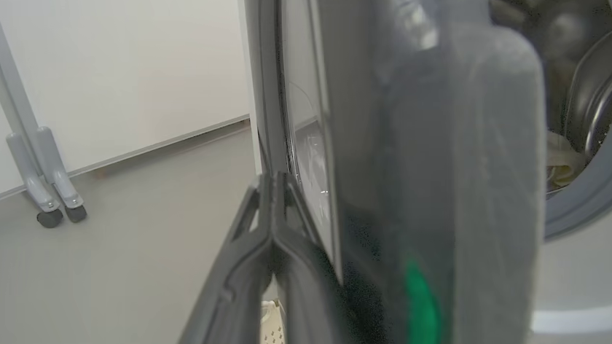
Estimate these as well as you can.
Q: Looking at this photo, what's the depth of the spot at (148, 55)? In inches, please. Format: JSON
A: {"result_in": 45.0}
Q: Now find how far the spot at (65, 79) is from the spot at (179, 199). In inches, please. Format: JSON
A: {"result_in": 20.0}
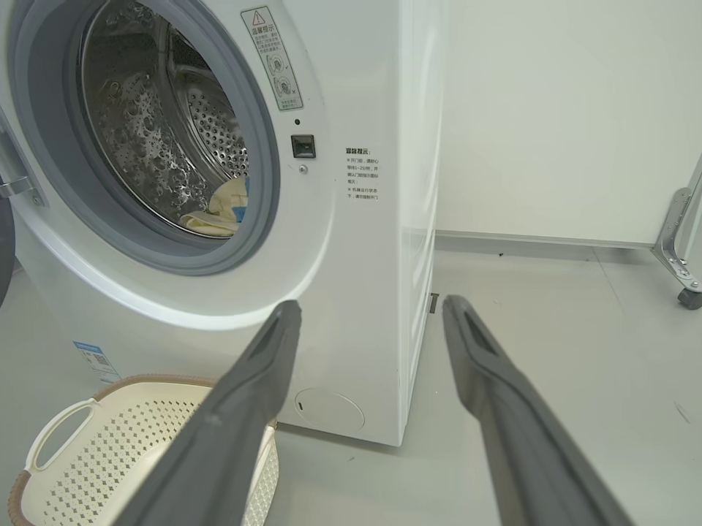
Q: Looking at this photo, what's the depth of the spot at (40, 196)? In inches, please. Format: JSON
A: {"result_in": 19.0}
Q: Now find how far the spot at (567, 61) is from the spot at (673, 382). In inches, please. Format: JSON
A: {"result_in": 27.2}
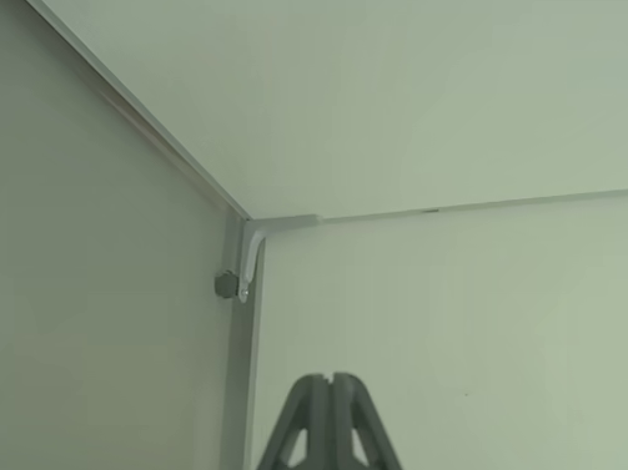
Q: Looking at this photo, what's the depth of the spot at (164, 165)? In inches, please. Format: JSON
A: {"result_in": 49.2}
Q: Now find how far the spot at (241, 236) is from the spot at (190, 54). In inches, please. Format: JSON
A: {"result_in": 22.9}
